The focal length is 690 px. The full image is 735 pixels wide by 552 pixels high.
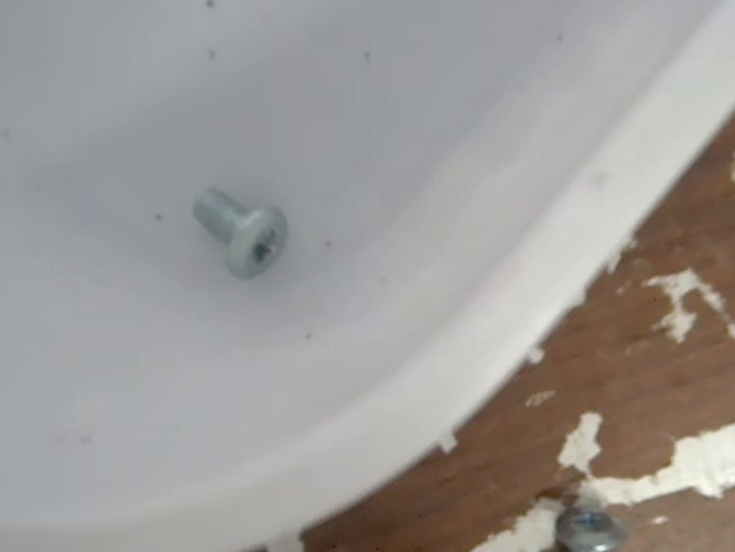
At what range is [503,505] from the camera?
0.11 meters

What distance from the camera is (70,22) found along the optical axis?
0.380ft

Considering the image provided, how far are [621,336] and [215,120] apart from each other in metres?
0.07

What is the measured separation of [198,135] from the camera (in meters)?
0.11

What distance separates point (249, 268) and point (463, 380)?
6.5cm

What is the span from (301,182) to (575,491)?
0.07m

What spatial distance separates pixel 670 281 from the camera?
11.1 cm

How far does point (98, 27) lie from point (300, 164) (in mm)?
34

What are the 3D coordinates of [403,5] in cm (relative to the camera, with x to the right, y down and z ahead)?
(0.7, -3.8, 11.2)

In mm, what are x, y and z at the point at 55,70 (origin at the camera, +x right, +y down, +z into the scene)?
(-44, -27, 116)

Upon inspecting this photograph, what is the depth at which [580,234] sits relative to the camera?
0.159 ft

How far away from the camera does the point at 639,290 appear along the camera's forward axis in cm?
11.2

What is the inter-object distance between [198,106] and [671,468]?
0.309 ft

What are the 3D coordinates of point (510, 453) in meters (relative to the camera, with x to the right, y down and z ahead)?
(0.025, 0.028, 0.113)

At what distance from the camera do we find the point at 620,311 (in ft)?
0.37

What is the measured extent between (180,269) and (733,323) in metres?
0.09

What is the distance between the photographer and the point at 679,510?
111 mm

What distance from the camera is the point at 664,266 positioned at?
111 millimetres
